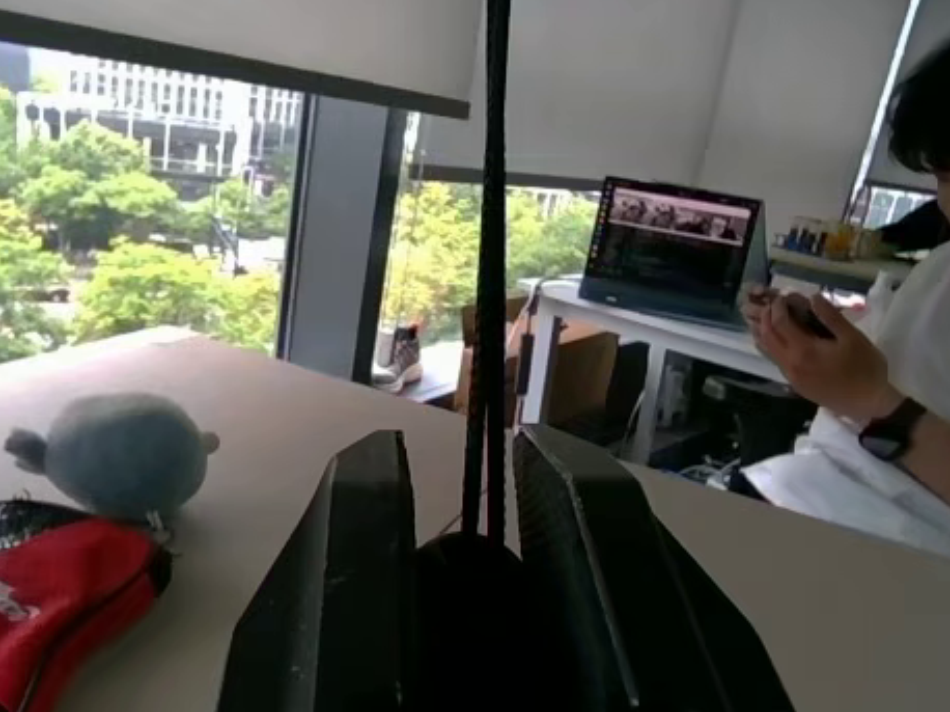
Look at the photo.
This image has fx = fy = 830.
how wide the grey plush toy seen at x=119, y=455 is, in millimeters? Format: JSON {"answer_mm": 79}
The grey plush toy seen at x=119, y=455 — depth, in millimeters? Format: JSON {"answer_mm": 404}
